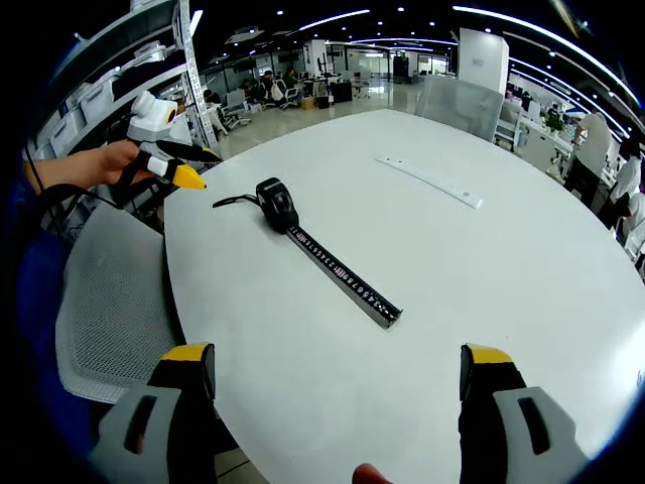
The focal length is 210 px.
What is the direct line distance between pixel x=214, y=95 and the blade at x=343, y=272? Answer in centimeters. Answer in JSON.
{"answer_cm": 565}

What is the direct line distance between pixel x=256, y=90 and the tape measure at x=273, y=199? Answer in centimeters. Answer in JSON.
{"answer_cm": 640}

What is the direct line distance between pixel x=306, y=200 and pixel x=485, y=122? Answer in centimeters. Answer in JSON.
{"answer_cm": 94}

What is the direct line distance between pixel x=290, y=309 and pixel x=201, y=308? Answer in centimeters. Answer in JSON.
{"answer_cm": 15}

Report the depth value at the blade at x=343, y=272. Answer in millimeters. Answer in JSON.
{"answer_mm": 297}

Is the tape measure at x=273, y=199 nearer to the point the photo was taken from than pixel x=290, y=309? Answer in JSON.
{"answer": false}

